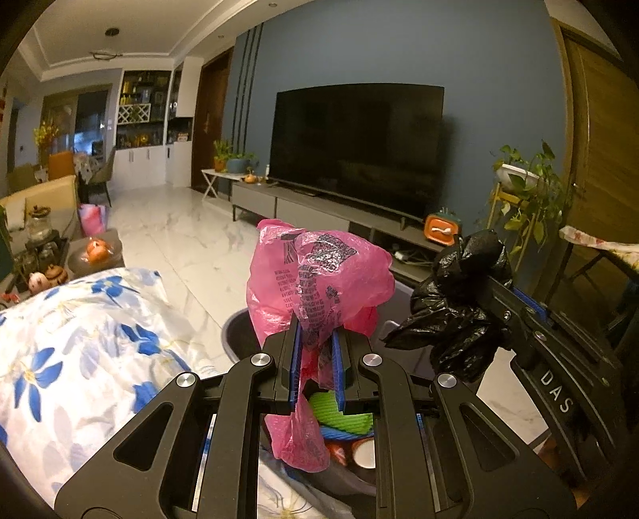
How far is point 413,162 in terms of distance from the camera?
128.9 cm

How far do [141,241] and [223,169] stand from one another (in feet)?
3.991

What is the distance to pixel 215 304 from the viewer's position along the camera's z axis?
1.143m

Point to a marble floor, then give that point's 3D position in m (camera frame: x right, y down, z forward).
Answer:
(179,236), at (-1.189, -0.160, 1.864)

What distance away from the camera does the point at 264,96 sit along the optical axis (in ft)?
7.116

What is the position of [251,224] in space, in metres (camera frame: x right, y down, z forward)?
(-0.622, -0.285, 2.239)

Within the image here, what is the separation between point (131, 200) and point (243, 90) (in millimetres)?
2269

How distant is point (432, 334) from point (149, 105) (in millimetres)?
5224

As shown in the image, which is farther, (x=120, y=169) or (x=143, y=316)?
(x=120, y=169)

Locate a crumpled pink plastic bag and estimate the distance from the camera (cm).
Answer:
[315, 275], 9.1 cm

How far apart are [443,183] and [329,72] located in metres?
1.298

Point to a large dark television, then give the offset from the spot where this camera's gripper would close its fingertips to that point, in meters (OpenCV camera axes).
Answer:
(356, 147), offset (0.259, -0.754, 1.382)

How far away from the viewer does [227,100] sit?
8.685 feet

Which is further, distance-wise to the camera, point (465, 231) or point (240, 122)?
point (240, 122)

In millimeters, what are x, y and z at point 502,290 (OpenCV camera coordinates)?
(99, 19, 102)

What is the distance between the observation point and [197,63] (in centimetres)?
289.9

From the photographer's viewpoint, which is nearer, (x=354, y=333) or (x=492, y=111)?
(x=354, y=333)

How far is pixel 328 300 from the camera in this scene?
9.2 cm

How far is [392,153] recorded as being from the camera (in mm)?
1353

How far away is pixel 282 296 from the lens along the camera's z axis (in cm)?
11.0
